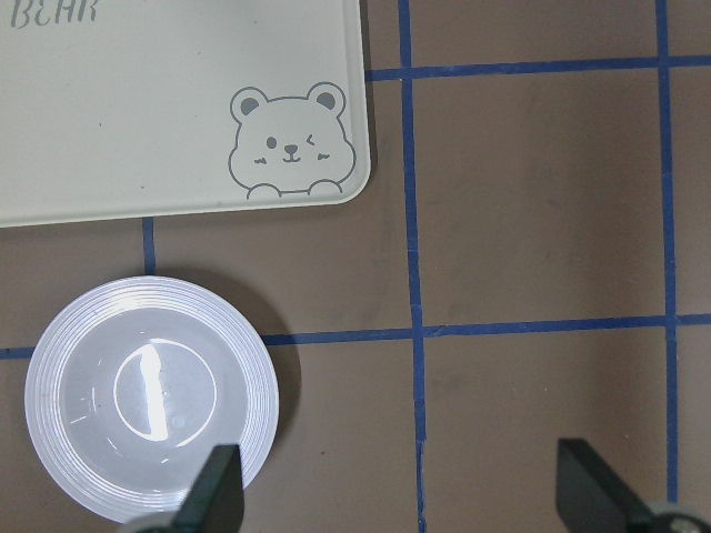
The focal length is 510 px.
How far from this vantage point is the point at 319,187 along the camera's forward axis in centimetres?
47.3

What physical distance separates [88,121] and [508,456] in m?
0.50

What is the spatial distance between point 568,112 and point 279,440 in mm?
406

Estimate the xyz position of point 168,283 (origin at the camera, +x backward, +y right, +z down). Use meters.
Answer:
(-0.453, -0.171, 0.018)

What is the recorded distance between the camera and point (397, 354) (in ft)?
1.58

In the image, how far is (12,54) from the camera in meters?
0.47

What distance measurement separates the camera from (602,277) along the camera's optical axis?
47.8cm

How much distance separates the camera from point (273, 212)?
474 millimetres

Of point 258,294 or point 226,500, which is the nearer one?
point 226,500

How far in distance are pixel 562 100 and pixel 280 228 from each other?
0.936 feet

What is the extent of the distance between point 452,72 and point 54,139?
0.37m

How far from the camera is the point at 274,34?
46.7 cm

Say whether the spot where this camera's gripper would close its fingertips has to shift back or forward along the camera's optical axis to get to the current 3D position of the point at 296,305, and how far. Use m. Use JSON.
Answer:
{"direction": "forward", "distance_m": 0.319}

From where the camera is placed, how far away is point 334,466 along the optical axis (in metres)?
0.48

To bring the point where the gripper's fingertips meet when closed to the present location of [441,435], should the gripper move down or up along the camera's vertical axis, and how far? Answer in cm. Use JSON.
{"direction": "down", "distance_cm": 10.3}

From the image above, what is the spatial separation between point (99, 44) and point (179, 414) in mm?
347

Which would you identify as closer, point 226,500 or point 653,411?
point 226,500

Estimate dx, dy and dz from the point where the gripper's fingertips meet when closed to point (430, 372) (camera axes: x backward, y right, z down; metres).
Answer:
(-0.322, 0.053, 0.043)

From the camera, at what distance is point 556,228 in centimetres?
47.6

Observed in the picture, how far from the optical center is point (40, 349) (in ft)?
1.48

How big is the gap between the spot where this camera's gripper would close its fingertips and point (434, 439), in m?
0.35

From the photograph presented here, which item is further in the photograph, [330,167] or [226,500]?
[330,167]

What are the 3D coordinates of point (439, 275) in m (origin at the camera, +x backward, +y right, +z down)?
(-0.478, 0.072, 0.012)

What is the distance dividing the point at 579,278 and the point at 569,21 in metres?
0.24

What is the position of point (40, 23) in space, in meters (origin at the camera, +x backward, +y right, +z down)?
(-0.464, -0.293, -0.218)
